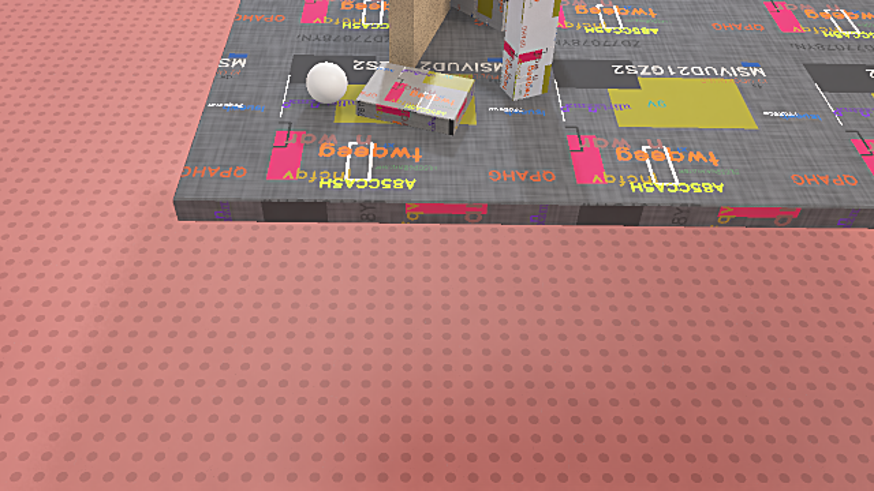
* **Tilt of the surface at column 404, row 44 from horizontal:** 90 degrees
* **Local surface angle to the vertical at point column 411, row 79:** 90 degrees
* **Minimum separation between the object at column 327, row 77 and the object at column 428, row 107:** 0.017 m
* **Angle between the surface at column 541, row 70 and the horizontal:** 90 degrees
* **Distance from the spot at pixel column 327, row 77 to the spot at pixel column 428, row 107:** 0.108 m
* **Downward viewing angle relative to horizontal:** 45 degrees
